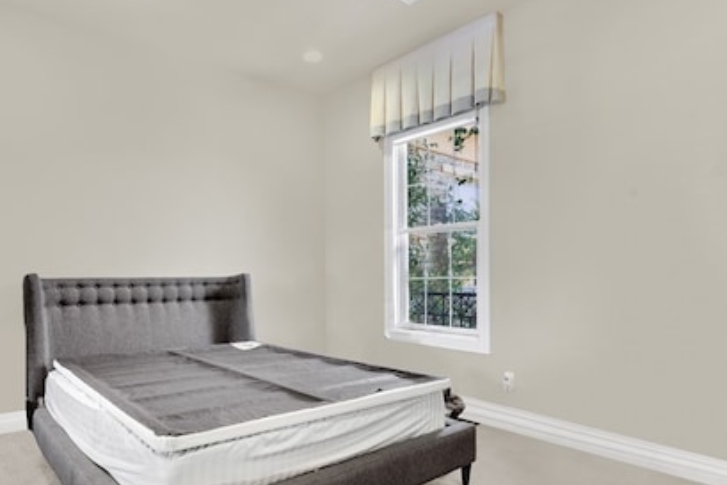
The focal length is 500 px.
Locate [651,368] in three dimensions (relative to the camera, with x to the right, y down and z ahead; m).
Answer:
(1.62, 0.73, 2.99)

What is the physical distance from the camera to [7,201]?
3.17 m

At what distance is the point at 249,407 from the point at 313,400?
283 mm

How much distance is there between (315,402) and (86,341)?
2124 millimetres

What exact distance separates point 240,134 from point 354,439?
3295mm

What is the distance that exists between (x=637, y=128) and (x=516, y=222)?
0.90m

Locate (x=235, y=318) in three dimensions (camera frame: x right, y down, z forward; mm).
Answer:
(-1079, 642, 4009)

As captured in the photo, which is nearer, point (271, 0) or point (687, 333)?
point (687, 333)

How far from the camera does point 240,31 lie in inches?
150

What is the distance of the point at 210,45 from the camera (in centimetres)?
400

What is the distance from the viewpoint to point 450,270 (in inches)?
165

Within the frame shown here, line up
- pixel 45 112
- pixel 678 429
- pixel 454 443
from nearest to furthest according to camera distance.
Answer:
pixel 454 443, pixel 678 429, pixel 45 112

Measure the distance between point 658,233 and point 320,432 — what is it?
7.43ft

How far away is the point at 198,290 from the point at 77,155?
1361 millimetres

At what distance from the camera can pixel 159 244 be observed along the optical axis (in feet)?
12.8

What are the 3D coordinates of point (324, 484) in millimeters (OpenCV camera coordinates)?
(-154, 920, 1822)

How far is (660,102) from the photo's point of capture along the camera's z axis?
3044mm

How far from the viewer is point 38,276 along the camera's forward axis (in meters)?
3.14

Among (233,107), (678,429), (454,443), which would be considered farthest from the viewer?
(233,107)

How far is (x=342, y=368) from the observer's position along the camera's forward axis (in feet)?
9.08

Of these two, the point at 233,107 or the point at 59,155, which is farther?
the point at 233,107

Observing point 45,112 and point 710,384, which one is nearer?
point 710,384

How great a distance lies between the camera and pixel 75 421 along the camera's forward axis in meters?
2.14
